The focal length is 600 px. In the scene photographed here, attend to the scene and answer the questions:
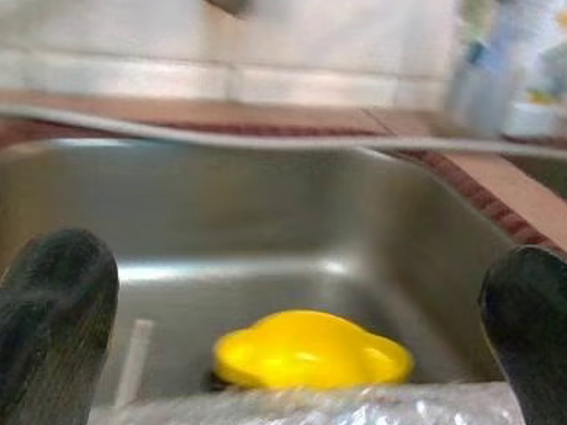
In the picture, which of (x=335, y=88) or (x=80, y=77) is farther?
(x=335, y=88)

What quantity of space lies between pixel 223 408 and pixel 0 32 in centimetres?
43.3

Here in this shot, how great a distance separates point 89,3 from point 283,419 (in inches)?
17.21

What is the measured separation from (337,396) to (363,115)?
0.448m

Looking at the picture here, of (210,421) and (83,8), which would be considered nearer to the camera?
(210,421)

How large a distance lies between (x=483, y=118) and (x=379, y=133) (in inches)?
3.96

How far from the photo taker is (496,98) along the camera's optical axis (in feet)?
1.899

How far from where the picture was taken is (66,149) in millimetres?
481

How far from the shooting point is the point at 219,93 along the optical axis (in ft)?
1.970

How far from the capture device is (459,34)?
0.571 meters

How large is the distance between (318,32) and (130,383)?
387 mm

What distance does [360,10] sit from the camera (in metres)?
0.610

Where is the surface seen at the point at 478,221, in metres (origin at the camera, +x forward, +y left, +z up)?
(0.499, -0.164, -0.008)

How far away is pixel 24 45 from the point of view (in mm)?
518

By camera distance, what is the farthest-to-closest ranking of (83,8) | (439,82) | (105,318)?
(439,82), (83,8), (105,318)

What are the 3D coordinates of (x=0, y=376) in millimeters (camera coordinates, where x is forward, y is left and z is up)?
(61, 31, -18)

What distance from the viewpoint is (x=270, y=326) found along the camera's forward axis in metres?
0.475

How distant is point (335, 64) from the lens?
24.81 inches

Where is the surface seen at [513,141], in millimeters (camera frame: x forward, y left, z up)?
(640, -246, 76)

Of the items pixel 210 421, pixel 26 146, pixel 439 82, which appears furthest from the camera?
pixel 439 82

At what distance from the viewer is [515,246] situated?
0.462 meters

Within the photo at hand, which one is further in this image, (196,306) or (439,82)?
(439,82)

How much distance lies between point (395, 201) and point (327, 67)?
0.163 meters
